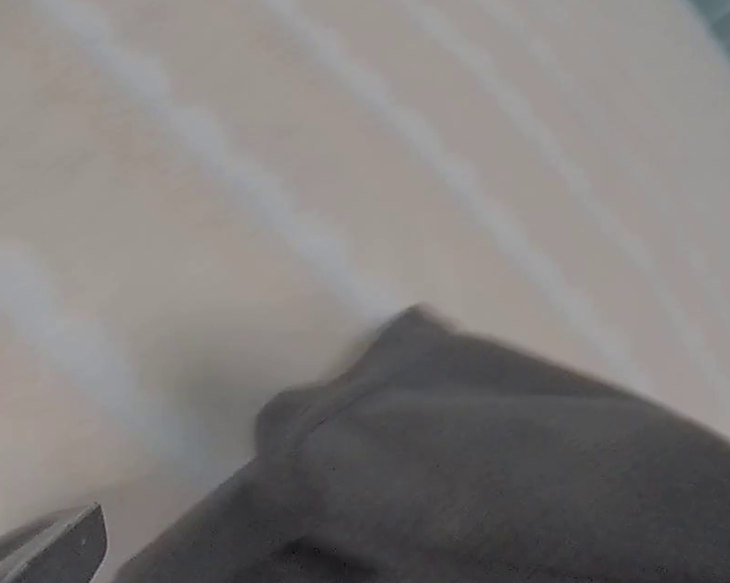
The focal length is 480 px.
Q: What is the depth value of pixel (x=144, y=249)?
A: roughly 0.126 m
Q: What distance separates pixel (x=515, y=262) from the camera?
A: roughly 0.204 m
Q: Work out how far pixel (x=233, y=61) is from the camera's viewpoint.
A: roughly 0.159 m
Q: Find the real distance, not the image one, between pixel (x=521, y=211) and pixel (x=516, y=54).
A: roughly 0.116 m
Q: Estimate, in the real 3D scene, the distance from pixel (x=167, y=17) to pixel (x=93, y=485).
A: roughly 0.157 m
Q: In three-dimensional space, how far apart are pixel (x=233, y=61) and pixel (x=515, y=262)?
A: roughly 0.141 m
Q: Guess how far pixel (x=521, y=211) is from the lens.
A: roughly 0.217 m
